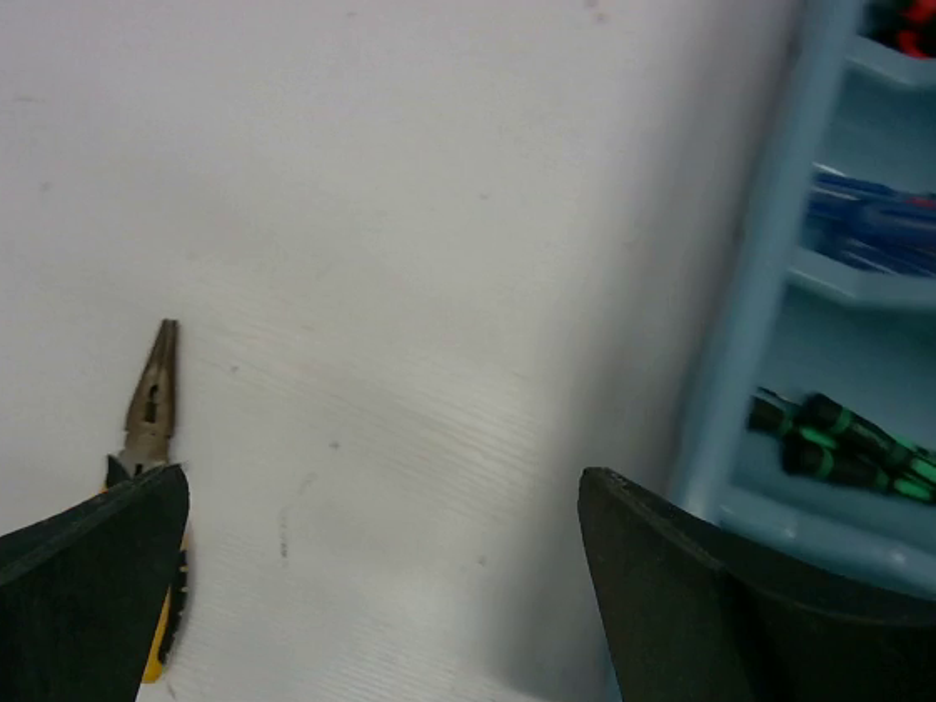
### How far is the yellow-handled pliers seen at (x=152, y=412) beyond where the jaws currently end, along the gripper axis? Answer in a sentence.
Ignoring sideways offset, the yellow-handled pliers seen at (x=152, y=412) is ahead of the fingertips along the gripper's axis by 106 mm.

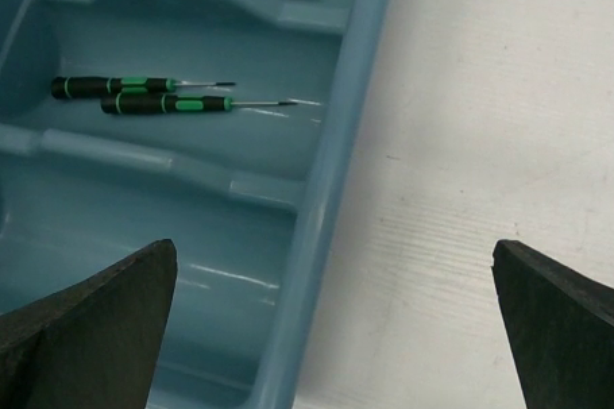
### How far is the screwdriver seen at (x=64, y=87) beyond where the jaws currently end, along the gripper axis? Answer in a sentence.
Ignoring sideways offset, the screwdriver seen at (x=64, y=87) is ahead of the fingertips along the gripper's axis by 237 mm.

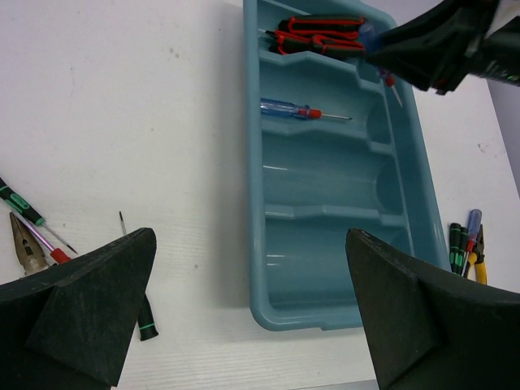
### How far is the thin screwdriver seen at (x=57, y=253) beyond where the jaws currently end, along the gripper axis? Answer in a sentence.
Ignoring sideways offset, the thin screwdriver seen at (x=57, y=253) is ahead of the fingertips along the gripper's axis by 79 mm.

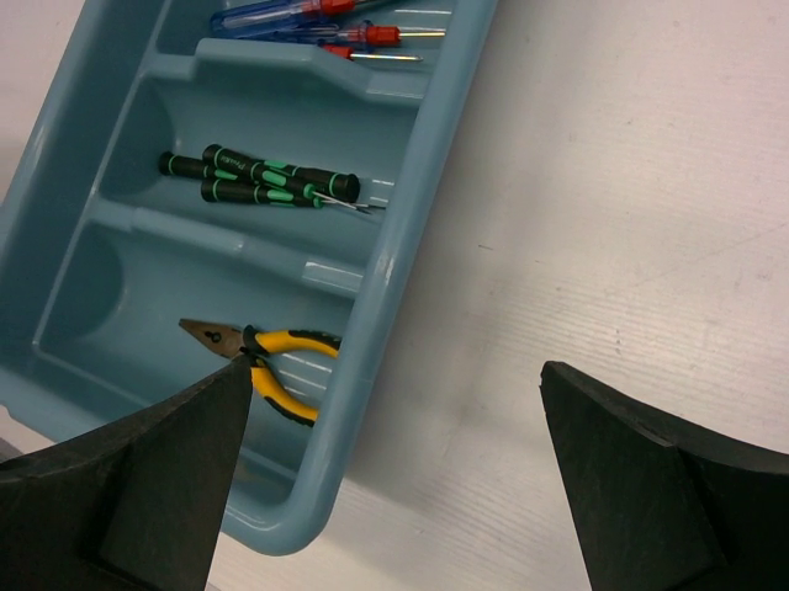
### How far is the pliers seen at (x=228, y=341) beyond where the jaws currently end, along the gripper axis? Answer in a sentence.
Ignoring sideways offset, the pliers seen at (x=228, y=341) is ahead of the fingertips along the gripper's axis by 120 mm.

